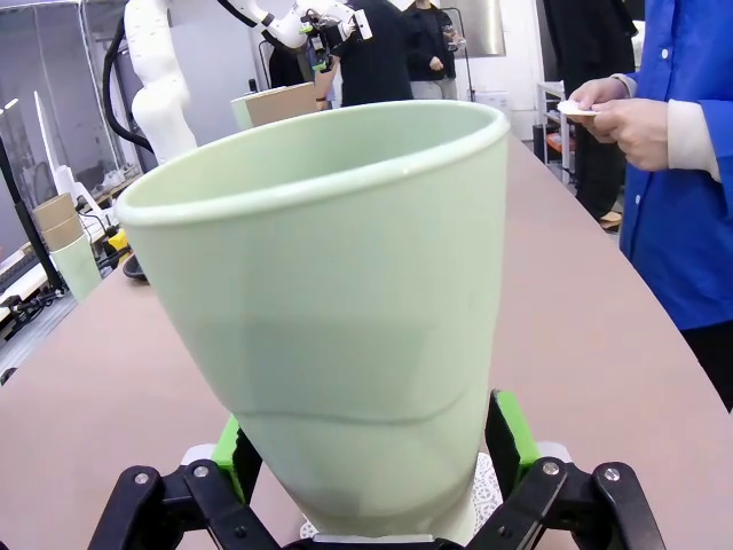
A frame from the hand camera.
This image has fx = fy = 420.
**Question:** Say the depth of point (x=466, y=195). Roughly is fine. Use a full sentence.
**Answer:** In this image, the depth of point (x=466, y=195) is roughly 6 cm.

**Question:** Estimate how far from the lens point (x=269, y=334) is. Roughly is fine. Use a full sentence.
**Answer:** The distance between the camera and point (x=269, y=334) comes out to 6 cm.

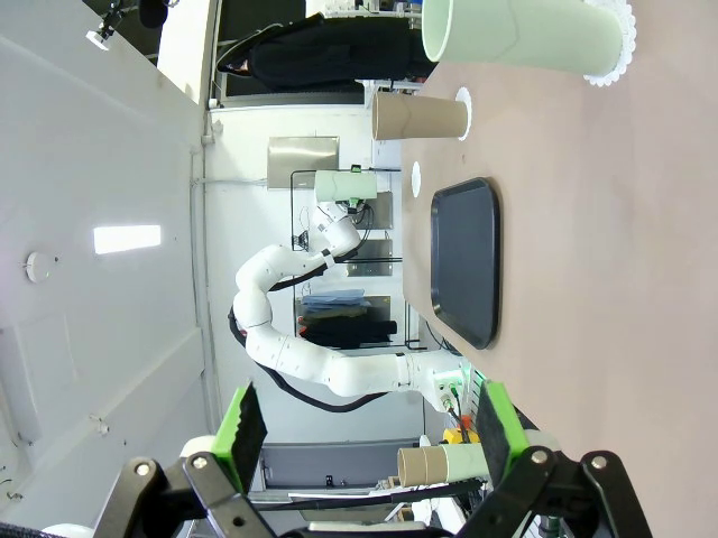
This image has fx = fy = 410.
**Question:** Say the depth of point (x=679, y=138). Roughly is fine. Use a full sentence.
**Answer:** In this image, the depth of point (x=679, y=138) is roughly 21 cm.

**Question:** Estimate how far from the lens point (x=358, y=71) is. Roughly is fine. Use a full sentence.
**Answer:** The distance between the camera and point (x=358, y=71) comes out to 230 cm.

